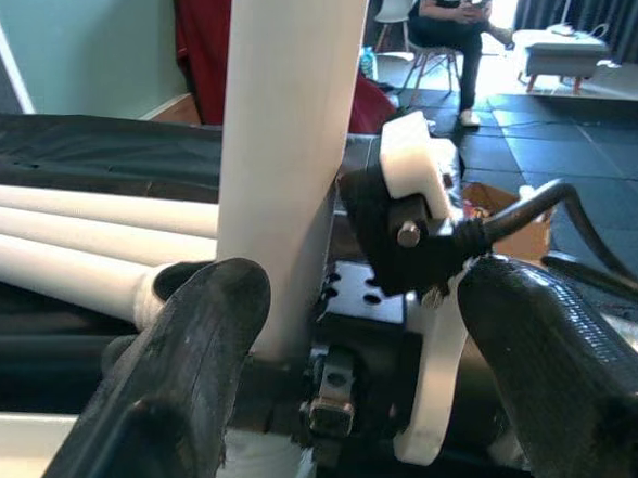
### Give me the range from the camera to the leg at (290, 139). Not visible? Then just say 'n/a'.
~0.120m.

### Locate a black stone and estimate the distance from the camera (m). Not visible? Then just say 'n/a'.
n/a

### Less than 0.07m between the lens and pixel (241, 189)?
No.

